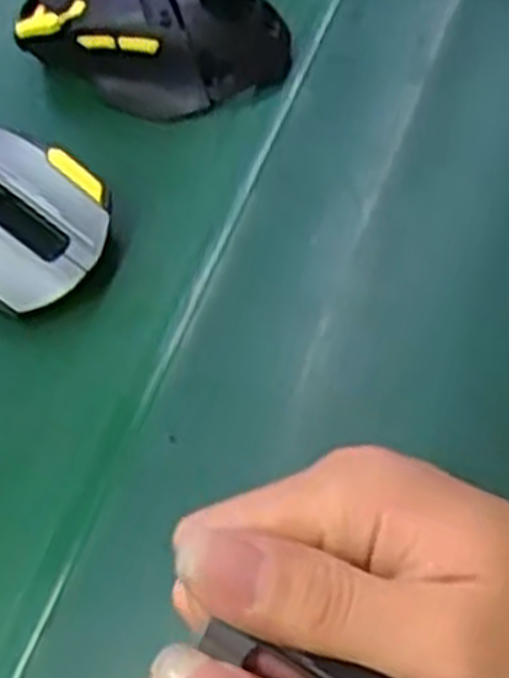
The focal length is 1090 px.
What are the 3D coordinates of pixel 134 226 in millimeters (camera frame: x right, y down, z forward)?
(-47, -44, 453)

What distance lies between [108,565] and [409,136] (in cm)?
21.1

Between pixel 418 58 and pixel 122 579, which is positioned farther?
pixel 418 58

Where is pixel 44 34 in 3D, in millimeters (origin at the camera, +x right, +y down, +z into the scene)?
(-86, -125, 479)

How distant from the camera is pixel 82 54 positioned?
0.479m

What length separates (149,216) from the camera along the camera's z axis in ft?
1.493

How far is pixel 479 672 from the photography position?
0.228 m

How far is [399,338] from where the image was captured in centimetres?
40.5

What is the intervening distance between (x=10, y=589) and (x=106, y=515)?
4.1 centimetres

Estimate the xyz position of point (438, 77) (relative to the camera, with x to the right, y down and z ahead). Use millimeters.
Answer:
(77, -108, 463)

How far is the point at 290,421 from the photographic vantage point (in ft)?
1.295

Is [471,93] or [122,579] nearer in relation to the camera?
[122,579]

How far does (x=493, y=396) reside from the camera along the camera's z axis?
0.393 meters

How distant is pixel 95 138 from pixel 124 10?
0.054 meters

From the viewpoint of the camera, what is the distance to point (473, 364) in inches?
15.74

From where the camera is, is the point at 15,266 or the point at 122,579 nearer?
the point at 122,579

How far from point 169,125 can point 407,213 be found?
4.54 inches

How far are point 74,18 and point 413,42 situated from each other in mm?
142

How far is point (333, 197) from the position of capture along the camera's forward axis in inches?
17.12

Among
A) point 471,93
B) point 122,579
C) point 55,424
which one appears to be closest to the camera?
point 122,579

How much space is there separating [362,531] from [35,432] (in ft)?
0.636

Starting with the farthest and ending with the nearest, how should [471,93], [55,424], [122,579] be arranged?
[471,93], [55,424], [122,579]

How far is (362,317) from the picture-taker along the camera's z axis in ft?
1.335
